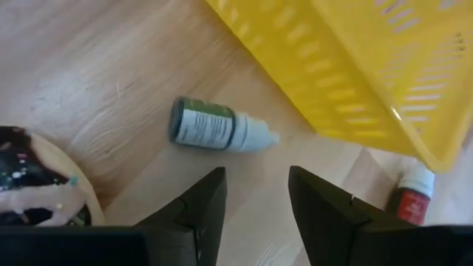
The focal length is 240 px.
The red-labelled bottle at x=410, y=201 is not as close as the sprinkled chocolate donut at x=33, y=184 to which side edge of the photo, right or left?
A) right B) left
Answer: B
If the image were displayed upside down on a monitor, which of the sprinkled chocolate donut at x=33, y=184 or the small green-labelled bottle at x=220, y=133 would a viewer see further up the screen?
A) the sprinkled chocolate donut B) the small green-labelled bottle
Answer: A
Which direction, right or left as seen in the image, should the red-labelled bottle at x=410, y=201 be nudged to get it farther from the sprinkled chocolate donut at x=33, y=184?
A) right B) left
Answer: A
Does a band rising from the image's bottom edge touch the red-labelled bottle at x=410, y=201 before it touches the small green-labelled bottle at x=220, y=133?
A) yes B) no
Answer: A
